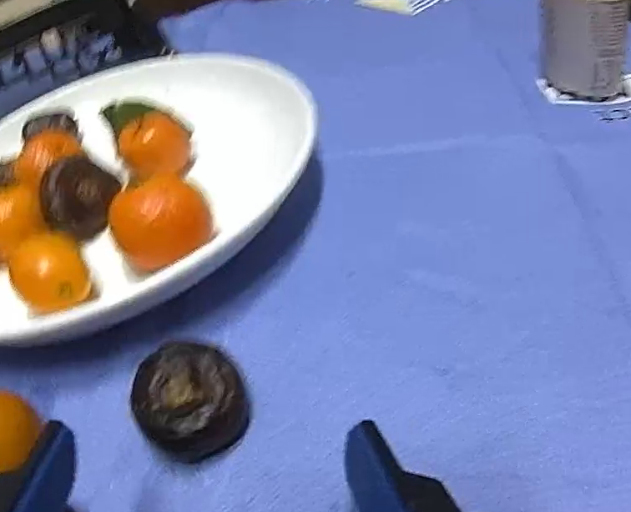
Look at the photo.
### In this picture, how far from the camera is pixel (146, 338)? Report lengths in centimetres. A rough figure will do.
It's 20 cm away.

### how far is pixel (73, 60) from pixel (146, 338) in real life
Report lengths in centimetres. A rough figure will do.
Just about 34 cm.

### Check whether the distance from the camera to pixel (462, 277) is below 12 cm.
no

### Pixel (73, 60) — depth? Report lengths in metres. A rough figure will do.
It's about 0.41 m away.

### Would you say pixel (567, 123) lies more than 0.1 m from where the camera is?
yes

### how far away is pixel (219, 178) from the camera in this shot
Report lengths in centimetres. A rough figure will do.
I'd say 27 cm.

